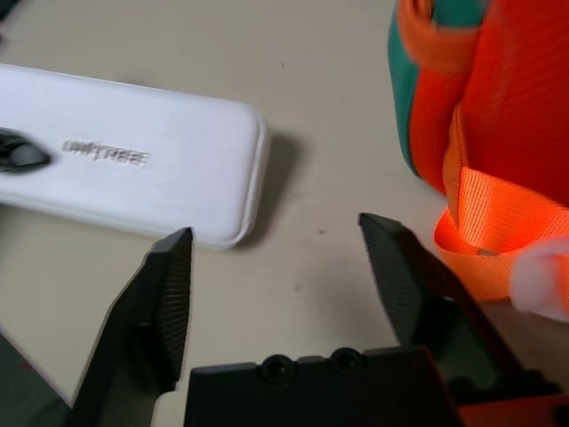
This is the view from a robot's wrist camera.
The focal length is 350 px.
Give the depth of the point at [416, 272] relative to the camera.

9.8 cm

